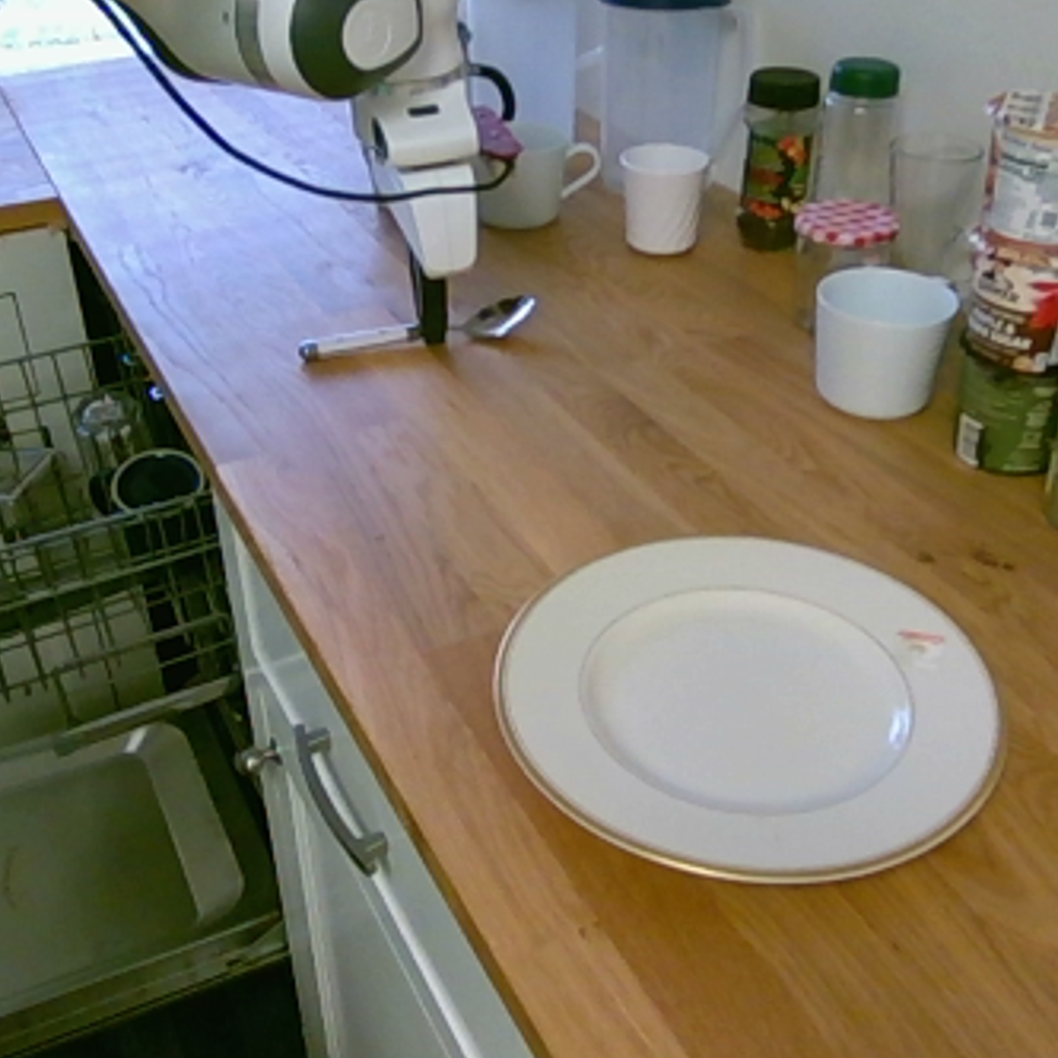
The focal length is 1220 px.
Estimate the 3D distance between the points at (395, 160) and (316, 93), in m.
0.076
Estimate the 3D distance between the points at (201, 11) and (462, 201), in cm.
20.3
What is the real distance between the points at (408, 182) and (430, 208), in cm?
2.2
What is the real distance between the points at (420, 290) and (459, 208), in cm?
12.7
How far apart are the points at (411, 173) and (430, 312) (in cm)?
15.8
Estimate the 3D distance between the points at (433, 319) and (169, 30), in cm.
29.3
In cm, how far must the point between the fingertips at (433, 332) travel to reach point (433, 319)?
2.2
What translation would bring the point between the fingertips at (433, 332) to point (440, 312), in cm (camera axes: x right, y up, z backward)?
0.7, 1.2, 2.3
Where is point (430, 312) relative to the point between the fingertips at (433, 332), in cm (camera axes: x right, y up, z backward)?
0.0, 1.2, 2.5
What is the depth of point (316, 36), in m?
0.736
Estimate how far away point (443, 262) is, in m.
0.856
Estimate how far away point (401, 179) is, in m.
0.832
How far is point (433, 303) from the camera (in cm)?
96.8
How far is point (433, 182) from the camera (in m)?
0.833
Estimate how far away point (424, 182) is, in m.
0.832
